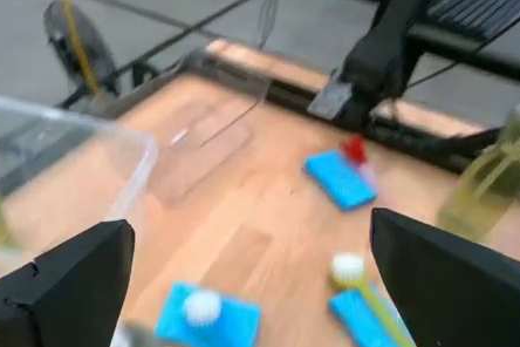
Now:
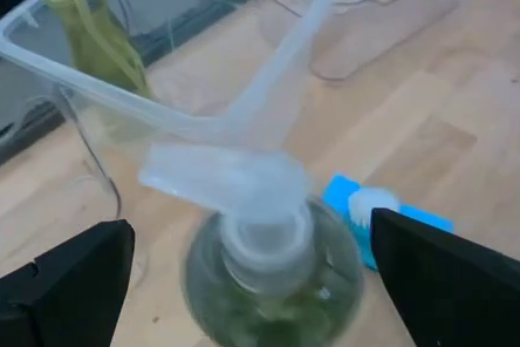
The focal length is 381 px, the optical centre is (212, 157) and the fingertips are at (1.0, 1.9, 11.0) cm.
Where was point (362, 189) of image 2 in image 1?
[195, 291]
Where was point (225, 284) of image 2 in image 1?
out of view
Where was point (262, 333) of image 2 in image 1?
out of view
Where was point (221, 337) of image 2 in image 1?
out of view
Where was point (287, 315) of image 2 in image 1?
out of view
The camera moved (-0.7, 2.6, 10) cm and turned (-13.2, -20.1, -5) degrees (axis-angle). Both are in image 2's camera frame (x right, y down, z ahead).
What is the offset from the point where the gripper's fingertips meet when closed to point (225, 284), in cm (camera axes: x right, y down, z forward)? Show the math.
Match in image 1: out of view, so can't triangulate
Depth by eye ≈ 11.2 cm
Right of the camera = (x - centre x) · depth / focal length = (225 - 212) · 11.2 / 381 = 0.4 cm
Down from the camera = (y - centre y) · depth / focal length = (284 - 157) · 11.2 / 381 = 3.7 cm
Offset = (right, down, depth) - fingertips = (0.4, 3.7, 11.2) - (1.0, 1.9, 11.0) = (-0.6, 1.8, 0.2) cm
Between the fingers? no
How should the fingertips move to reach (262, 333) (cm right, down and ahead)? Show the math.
Match in image 1: out of view, so can't triangulate
Depth by eye ≈ 11.2 cm
Right of the camera = (x - centre x) · depth / focal length = (262 - 212) · 11.2 / 381 = 1.5 cm
Down from the camera = (y - centre y) · depth / focal length = (333 - 157) · 11.2 / 381 = 5.2 cm
Offset = (right, down, depth) - fingertips = (1.5, 5.2, 11.2) - (1.0, 1.9, 11.0) = (0.5, 3.3, 0.2) cm
Between the fingers? no
